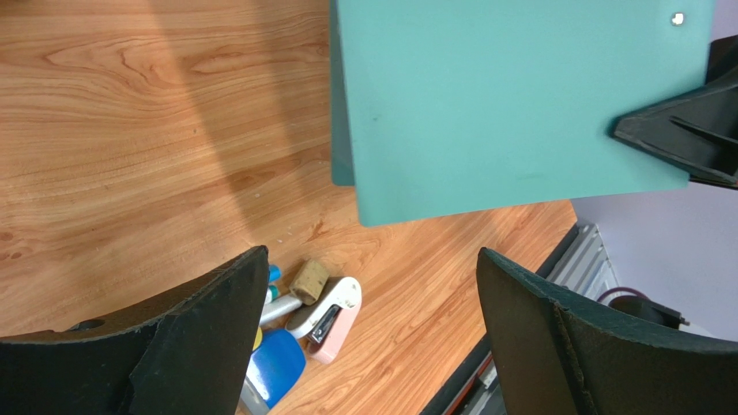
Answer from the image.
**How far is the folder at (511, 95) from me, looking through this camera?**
approximately 22.5 centimeters

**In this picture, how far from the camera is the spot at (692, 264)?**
approximately 64.6 centimeters

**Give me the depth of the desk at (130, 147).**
approximately 24.5 centimeters

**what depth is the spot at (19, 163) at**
approximately 20.9 centimeters

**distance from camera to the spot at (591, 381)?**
approximately 7.0 centimeters

